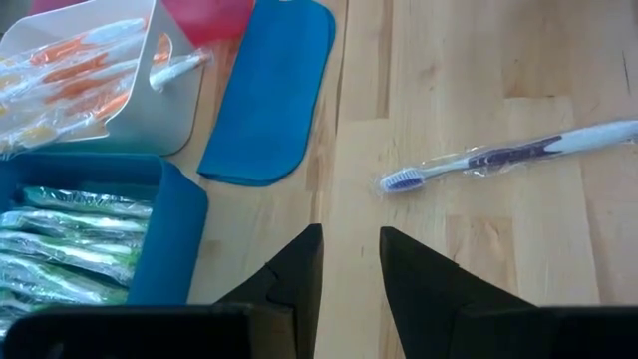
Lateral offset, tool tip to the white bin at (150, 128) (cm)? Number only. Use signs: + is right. -15.9
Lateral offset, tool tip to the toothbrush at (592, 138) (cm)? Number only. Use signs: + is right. +17.5
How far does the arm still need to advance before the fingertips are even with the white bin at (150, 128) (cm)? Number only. 17.9
